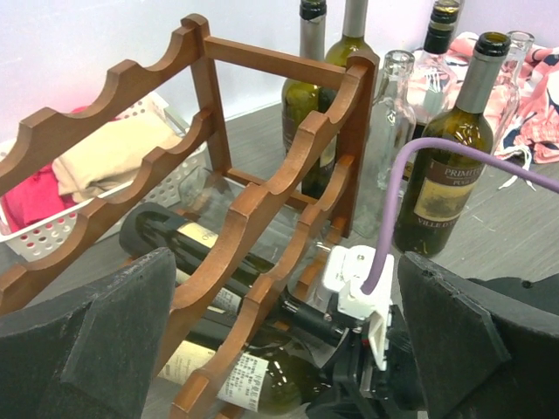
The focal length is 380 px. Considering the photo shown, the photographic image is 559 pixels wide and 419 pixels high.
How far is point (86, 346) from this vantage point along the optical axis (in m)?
0.085

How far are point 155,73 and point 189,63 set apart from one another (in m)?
0.057

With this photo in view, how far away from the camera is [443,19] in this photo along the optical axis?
414 millimetres

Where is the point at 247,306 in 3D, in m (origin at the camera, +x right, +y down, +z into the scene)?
(-0.027, 0.082, 0.317)

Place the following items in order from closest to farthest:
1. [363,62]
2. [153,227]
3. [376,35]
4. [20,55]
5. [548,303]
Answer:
[548,303] < [363,62] < [153,227] < [20,55] < [376,35]

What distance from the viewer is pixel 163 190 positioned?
0.512 metres

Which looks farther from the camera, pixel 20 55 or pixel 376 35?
pixel 376 35

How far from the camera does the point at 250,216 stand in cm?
23.6

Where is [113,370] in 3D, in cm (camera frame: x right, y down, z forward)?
(-4.3, 4.2, 9.8)

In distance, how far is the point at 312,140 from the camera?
29.4 cm

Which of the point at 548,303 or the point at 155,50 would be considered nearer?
the point at 548,303

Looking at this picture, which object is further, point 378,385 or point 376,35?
point 376,35

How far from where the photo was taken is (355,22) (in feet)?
1.548

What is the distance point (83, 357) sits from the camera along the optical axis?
84mm

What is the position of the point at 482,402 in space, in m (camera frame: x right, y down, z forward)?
(0.045, 0.043, 0.081)

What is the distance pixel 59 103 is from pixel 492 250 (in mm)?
700

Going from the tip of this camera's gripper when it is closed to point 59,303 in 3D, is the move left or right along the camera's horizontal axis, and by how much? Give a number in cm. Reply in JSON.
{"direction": "left", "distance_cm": 5.5}

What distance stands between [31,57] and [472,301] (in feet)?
2.179

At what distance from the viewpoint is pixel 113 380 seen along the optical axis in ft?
0.324

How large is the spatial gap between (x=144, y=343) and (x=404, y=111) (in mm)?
377

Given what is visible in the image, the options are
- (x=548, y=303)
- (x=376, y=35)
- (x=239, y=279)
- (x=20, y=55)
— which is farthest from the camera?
(x=376, y=35)

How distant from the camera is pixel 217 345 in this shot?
37.1 cm

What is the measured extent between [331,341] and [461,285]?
335 mm

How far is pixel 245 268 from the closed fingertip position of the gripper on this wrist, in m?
0.287

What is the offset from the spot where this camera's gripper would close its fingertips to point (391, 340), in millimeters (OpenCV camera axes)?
(78, 75, 117)

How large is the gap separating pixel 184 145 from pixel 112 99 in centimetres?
13.6

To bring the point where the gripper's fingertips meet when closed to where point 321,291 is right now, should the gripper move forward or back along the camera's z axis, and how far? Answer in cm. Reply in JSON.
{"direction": "forward", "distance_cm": 9.5}
